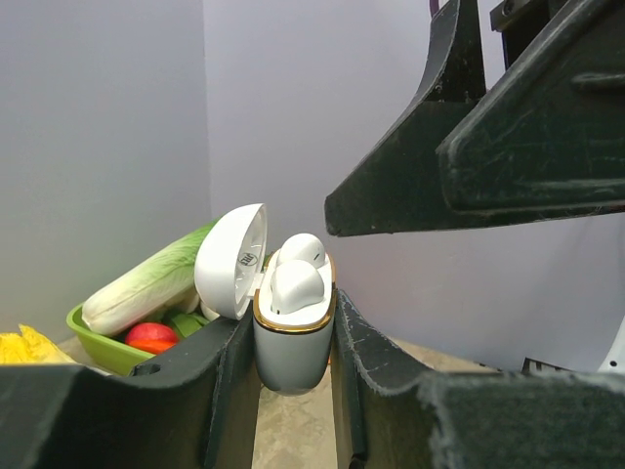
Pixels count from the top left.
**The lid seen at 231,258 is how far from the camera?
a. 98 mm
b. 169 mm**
a

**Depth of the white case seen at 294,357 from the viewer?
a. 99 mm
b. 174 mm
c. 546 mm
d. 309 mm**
a

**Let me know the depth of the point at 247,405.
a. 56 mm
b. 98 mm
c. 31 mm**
b

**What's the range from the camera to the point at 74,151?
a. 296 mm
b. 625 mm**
b

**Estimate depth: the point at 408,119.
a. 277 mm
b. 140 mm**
b

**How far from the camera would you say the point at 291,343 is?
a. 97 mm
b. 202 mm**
a

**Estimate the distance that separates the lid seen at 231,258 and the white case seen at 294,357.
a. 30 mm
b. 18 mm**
a

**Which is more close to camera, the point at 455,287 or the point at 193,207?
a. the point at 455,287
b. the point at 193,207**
a

